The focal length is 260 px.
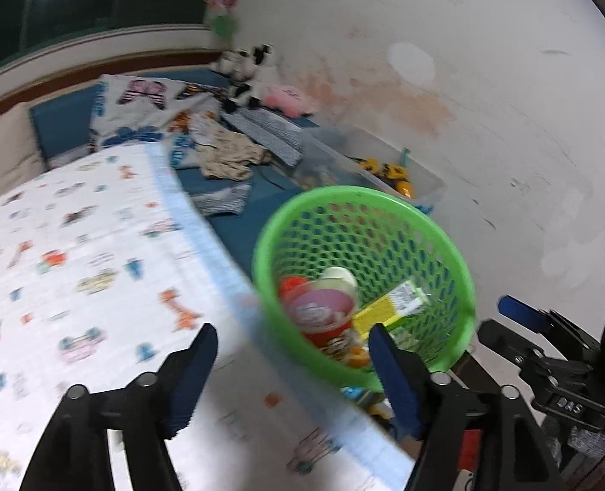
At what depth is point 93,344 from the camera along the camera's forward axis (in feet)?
0.548

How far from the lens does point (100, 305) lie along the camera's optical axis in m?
0.195

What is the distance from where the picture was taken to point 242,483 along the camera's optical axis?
0.422ft

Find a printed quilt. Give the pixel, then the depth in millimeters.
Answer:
(77, 268), 213 millimeters

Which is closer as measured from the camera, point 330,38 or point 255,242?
point 255,242

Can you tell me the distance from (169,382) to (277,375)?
15.1 centimetres

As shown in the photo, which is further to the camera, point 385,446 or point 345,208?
point 345,208

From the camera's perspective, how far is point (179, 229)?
0.293m

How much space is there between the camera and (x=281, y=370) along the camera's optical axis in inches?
8.10

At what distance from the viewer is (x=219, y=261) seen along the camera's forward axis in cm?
27.3

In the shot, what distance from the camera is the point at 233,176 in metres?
0.920

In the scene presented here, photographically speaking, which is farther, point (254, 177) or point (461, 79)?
point (254, 177)

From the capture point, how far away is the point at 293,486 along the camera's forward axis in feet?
0.443

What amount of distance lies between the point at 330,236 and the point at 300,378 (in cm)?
24.6

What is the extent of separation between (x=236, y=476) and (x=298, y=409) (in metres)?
0.077

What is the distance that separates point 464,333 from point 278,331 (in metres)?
0.201

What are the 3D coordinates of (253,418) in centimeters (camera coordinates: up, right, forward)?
(-13.4, -3.7, 16.9)

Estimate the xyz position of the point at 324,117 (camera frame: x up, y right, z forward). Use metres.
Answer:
(0.561, 0.102, 1.054)
